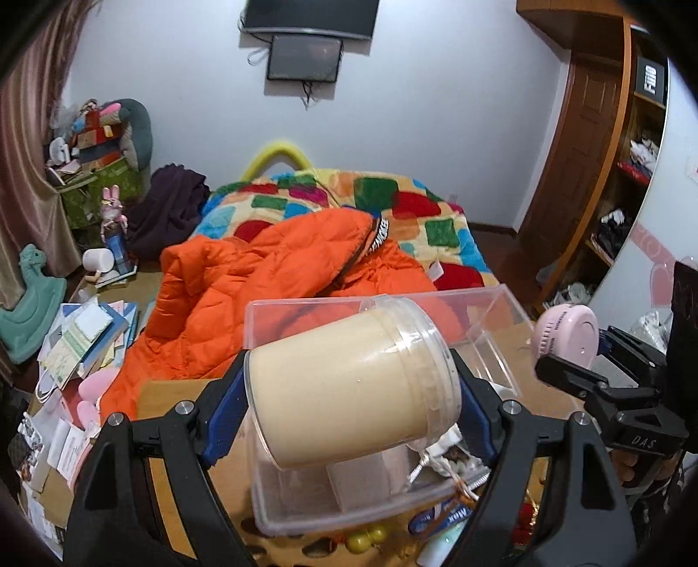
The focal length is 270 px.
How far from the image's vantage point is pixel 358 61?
46.73 inches

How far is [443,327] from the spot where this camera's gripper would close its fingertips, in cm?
16.7

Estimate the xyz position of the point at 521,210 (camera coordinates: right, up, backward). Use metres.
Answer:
(1.656, 0.684, -2.142)

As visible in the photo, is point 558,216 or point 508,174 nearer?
point 558,216

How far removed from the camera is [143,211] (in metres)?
0.66

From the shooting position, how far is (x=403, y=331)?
0.284ft

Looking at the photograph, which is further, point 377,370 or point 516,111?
point 516,111

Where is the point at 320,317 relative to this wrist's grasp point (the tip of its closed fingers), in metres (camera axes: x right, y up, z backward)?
(-0.023, 0.006, -0.083)

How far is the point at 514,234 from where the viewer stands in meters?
2.27

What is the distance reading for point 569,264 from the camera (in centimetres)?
115.3

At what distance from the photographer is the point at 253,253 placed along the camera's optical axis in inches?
13.84

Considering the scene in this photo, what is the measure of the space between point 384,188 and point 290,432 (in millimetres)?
909

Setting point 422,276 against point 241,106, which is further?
point 241,106

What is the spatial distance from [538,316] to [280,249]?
5.471 feet

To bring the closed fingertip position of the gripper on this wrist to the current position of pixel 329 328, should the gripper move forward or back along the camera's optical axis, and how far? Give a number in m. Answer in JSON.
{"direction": "back", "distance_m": 0.034}

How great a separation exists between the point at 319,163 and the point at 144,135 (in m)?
1.15

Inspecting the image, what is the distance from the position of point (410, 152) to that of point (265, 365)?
1879mm

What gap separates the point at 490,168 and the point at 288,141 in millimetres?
1573

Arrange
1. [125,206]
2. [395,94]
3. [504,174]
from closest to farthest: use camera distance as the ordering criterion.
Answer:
1. [125,206]
2. [395,94]
3. [504,174]

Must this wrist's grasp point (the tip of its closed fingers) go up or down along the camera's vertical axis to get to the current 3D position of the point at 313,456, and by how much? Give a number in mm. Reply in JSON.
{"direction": "down", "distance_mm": 24}

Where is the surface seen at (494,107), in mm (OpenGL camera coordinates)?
(1076, 1290, -1463)

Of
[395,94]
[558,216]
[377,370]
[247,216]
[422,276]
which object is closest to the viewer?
[377,370]

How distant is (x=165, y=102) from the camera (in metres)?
1.04

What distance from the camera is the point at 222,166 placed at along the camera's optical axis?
1.45m

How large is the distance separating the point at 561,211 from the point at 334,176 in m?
1.91

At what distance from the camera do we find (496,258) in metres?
1.90

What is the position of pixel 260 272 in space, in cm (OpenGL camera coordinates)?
(-10.3, 1.1, -29.9)
